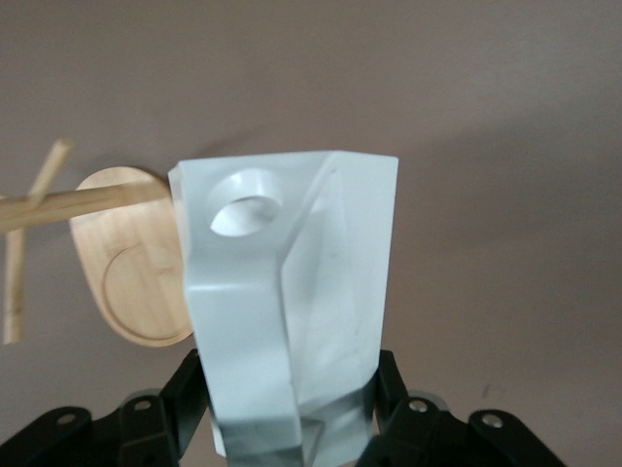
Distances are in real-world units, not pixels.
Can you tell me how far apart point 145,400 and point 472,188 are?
1.252ft

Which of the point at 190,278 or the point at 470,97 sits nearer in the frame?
the point at 190,278

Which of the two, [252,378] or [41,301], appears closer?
[252,378]

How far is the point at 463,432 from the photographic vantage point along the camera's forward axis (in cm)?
10.7

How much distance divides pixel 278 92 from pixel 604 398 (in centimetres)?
52.0

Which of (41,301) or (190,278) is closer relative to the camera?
(190,278)

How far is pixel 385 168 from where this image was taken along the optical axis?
126 mm

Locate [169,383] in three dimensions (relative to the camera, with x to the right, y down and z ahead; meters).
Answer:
(-0.049, 0.049, 0.126)

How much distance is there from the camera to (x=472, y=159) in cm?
39.9

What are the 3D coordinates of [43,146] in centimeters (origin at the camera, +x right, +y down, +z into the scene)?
(-30.6, -10.3, 42.1)

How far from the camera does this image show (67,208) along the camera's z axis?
1.067 feet

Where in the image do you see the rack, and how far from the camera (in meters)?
(127, 257), 0.434 meters

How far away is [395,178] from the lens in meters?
0.13

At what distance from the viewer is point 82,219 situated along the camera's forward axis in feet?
1.40

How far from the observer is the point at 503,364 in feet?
1.46

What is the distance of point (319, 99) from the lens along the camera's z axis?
39.5 cm

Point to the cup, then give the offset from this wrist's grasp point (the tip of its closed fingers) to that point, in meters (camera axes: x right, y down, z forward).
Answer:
(293, 293), offset (0.004, -0.046, -0.052)

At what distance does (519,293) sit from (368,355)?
363 mm

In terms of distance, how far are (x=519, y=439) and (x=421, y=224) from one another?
1.096ft
